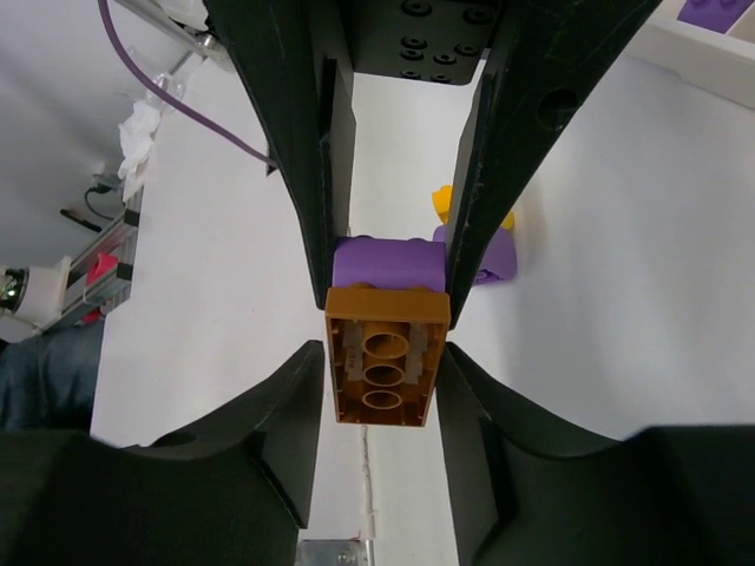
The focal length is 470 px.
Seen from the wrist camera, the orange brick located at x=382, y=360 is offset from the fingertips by 0.2 centimeters to the right.
